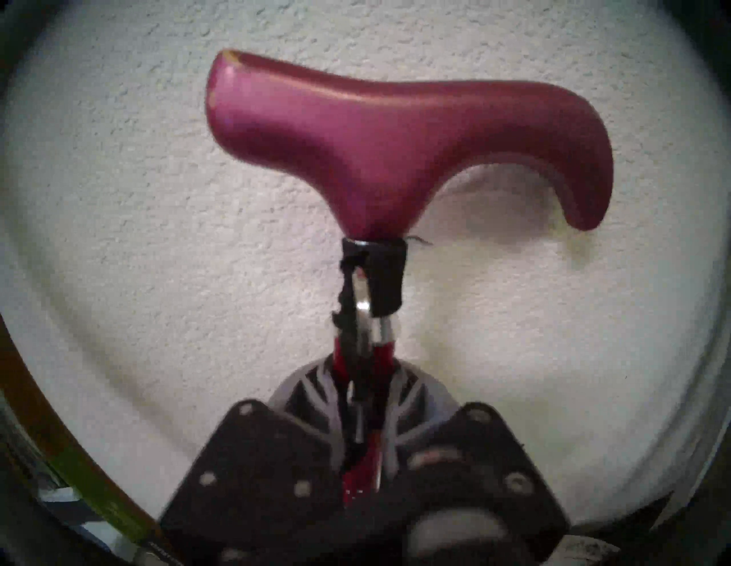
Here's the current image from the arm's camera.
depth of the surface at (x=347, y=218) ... 6.9 cm
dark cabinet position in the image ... Not in this picture
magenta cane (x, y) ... (x=395, y=138)
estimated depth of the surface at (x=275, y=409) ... 8.1 cm
